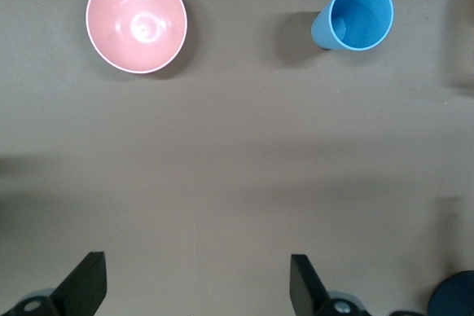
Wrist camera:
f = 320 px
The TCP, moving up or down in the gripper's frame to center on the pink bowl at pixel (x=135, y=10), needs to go 22.2 cm up.
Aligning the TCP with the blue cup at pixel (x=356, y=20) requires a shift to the right.
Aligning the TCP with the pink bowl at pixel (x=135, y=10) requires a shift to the left.
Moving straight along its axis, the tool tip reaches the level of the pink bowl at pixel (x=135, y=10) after 32.4 cm.
